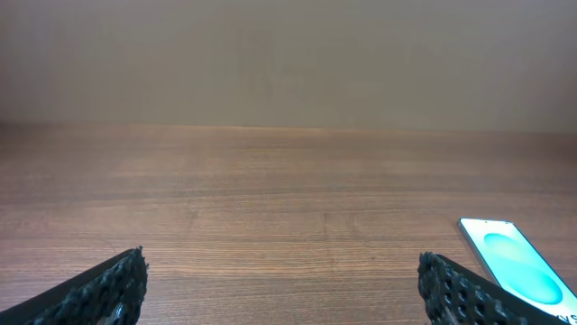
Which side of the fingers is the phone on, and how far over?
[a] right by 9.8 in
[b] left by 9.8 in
[a]
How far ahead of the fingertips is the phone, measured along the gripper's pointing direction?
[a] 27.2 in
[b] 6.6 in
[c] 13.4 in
[b]
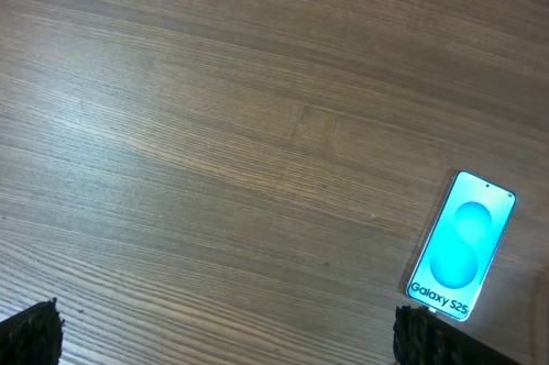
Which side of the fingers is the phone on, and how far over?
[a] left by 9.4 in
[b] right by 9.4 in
[b]
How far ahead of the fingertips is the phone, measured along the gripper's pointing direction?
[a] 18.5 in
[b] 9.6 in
[b]
